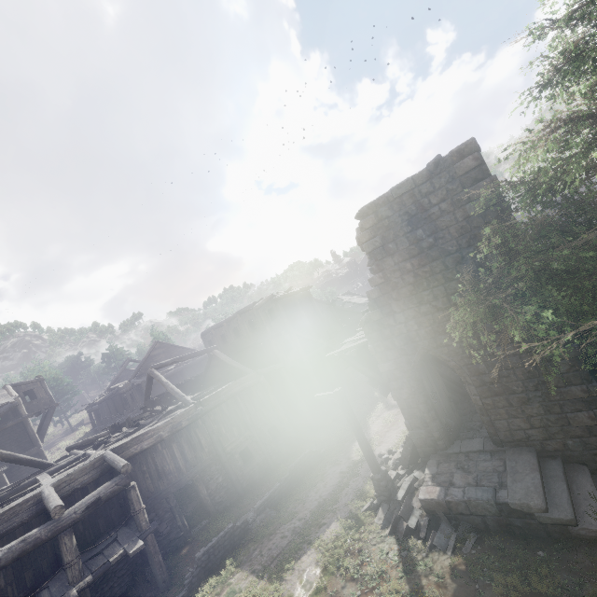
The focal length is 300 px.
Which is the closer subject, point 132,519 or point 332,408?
point 132,519

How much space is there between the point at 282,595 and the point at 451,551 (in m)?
5.34

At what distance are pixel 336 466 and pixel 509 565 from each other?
8.96 m

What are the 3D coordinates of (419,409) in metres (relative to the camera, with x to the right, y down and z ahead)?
(4.70, 4.30, 11.62)

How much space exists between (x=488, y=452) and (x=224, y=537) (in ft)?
36.1

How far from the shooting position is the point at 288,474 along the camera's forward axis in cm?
1583

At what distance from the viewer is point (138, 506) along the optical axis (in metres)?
12.1

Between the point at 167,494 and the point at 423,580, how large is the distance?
1201 centimetres

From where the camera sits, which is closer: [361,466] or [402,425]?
[361,466]

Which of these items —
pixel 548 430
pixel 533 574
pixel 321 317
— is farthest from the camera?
pixel 321 317

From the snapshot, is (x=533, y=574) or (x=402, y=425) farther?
(x=402, y=425)

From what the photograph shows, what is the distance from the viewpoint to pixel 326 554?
1013cm

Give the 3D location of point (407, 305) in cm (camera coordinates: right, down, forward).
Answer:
(399, 26, 1096)

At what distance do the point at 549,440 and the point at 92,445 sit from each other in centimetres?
2346

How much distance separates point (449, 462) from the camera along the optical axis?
35.7 ft

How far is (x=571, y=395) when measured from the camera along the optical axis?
8.90 m

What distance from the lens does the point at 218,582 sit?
10898mm

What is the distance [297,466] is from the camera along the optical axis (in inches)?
643

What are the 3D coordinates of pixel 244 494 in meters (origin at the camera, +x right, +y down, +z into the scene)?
(-3.05, 11.15, 16.95)

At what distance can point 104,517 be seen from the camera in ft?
42.5

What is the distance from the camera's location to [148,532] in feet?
39.4

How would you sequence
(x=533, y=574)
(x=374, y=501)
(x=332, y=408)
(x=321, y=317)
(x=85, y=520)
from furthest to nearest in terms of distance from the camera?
(x=321, y=317)
(x=332, y=408)
(x=85, y=520)
(x=374, y=501)
(x=533, y=574)

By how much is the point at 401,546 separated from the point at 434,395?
5050 mm
